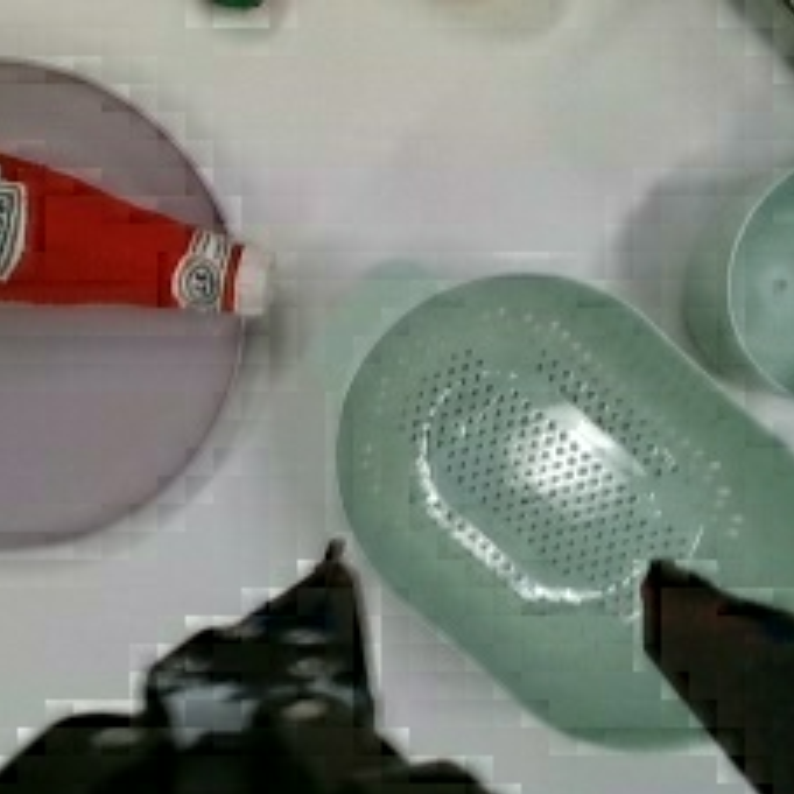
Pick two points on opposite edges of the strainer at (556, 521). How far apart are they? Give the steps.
Actual span ≈ 17.9 cm
Edges: (450, 639), (696, 366)
Apparent span = √((696 - 450)² + (639 - 366)²) = 367 px
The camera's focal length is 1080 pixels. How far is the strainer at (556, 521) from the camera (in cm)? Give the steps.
Distance from the camera = focal length × actual span / apparent span = 1080 × 17.9 / 367 = 52.7 cm
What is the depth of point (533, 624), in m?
0.541
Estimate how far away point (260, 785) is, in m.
0.104
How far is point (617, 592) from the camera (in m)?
0.543
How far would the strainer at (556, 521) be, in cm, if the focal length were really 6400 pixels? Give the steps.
Distance from the camera = focal length × actual span / apparent span = 6400 × 17.9 / 367 = 312.2 cm
